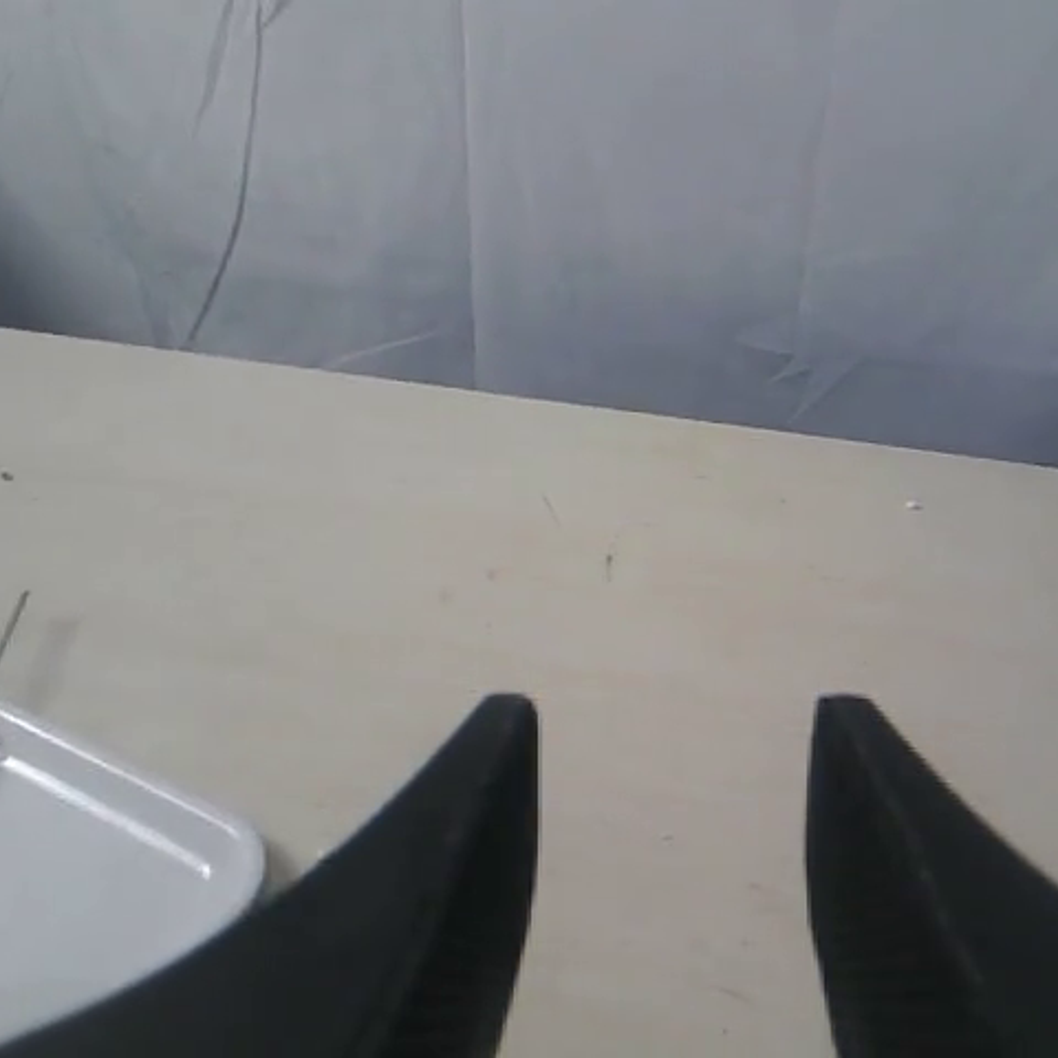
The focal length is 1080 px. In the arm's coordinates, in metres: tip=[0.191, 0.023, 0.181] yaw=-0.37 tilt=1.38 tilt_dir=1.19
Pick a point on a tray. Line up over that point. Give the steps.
Tray: pixel (111, 871)
Going straight down, the gripper lands: below the image
Offset right in the image ≈ -0.165 m
Offset up in the image ≈ 0.147 m
Image right, in the arm's axes = (cos(yaw), sin(yaw)) = (cos(-0.37), sin(-0.37)) = (0.932, -0.362)
Image up, in the arm's axes = (-sin(yaw), cos(yaw)) = (0.362, 0.932)
Move = offset right × image right + offset up × image up = -0.165 × (0.932, -0.362) + 0.147 × (0.362, 0.932) = (-0.101, 0.197) m
Target = tip + move = (0.191, 0.023) + (-0.101, 0.197) = (0.090, 0.220) m
Length of the move = √((-0.101)² + 0.197²) = 0.221 m
Already lined up (within 0.02 m)? 0.221 ≥ 0.02, so no
